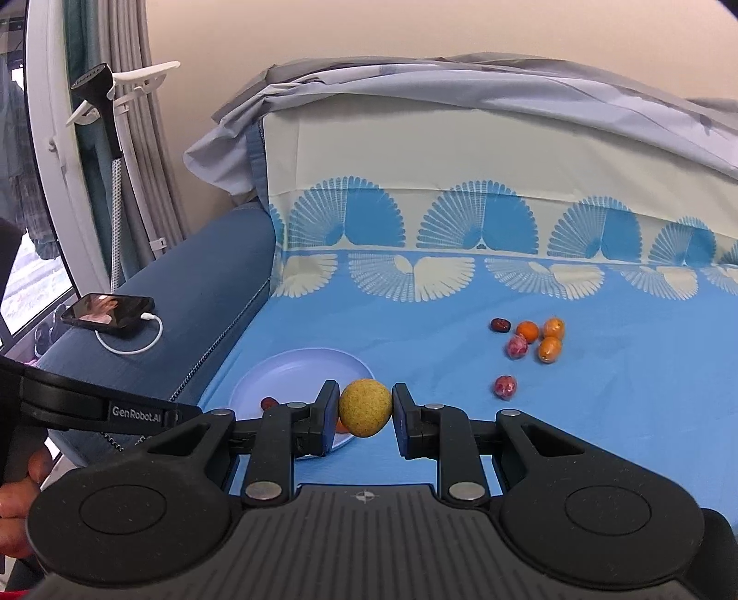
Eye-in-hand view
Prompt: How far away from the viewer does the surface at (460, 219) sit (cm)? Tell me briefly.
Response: The depth is 71.9 cm.

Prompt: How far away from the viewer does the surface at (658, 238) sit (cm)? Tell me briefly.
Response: The depth is 62.1 cm.

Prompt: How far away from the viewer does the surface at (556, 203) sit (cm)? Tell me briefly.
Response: The depth is 66.4 cm.

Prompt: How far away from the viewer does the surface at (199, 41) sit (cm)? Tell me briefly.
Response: The depth is 74.4 cm.

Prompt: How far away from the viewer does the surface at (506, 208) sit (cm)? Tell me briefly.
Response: The depth is 69.3 cm.

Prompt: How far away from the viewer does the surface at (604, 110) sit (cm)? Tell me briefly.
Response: The depth is 54.2 cm.

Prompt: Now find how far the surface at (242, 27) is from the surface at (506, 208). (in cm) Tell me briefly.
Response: Looks like 91.3 cm.

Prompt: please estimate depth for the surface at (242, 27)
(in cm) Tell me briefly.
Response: I'd say 71.6 cm.

